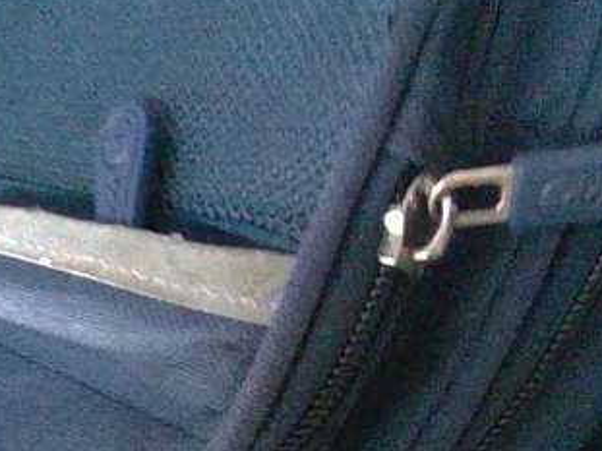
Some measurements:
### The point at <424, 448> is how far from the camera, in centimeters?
10.2cm

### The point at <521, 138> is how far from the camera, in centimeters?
9.9cm

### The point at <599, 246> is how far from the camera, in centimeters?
10.0cm

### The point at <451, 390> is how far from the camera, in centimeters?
10.2cm

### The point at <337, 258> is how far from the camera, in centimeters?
9.1cm

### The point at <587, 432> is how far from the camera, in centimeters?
10.9cm

